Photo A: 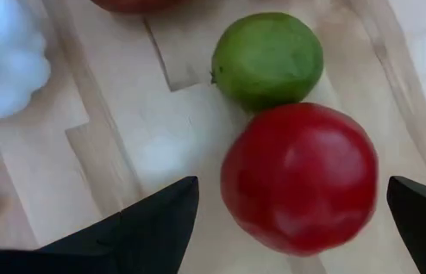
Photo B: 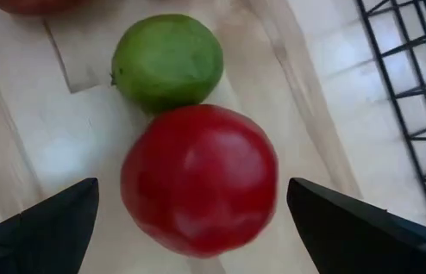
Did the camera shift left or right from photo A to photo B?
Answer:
Right.
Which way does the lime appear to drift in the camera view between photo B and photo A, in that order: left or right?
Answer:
Right.
